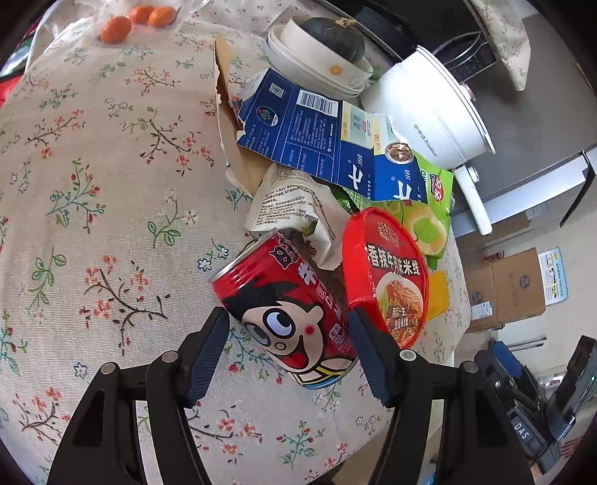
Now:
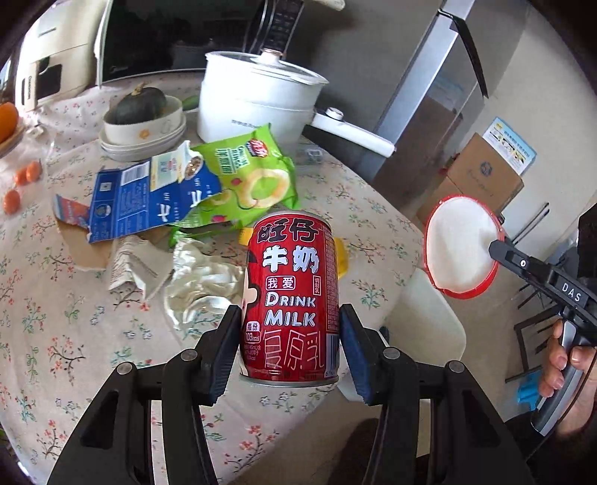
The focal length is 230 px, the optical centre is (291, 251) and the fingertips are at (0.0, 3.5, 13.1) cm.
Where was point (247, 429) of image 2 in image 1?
[337, 446]
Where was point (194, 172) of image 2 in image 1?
[401, 159]
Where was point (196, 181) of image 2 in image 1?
[406, 172]
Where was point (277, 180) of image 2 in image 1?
[438, 233]
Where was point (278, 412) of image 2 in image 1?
[363, 433]
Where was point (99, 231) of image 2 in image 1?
[256, 138]
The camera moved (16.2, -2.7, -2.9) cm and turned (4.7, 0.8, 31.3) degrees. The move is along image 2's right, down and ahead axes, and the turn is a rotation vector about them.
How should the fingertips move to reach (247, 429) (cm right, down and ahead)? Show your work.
Match in image 1: (337, 446)
Lens distortion: too large to triangulate
Depth ≈ 15.9 cm
Right of the camera ≈ -4.0 cm
Down from the camera ≈ 16.1 cm
Offset = (right, down, depth) - fingertips = (-4.0, 16.1, 15.9) - (0.0, 3.5, 13.1) = (-4.0, 12.6, 2.8) cm
If I closed now, would that point be between the fingertips? no
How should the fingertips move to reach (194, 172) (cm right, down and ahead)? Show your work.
Match in image 1: (401, 159)
Lens distortion: too large to triangulate
Depth ≈ 23.7 cm
Right of the camera ≈ -11.2 cm
Down from the camera ≈ -9.2 cm
Offset = (right, down, depth) - fingertips = (-11.2, -9.2, 23.7) - (0.0, 3.5, 13.1) = (-11.2, -12.7, 10.6) cm
If I closed now, would that point be between the fingertips? no
